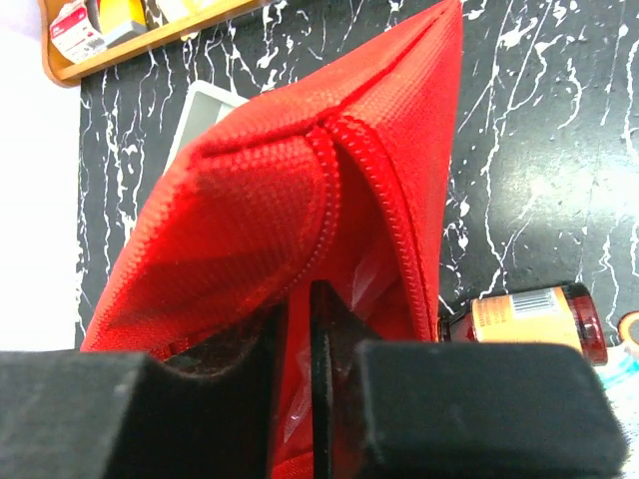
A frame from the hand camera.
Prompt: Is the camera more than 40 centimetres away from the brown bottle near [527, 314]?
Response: No.

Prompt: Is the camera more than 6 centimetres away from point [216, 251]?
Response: Yes.

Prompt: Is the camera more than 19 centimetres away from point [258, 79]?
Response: Yes.

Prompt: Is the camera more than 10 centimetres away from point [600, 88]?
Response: Yes.

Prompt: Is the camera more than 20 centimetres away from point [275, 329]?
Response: No.

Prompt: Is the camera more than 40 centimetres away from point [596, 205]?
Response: No.

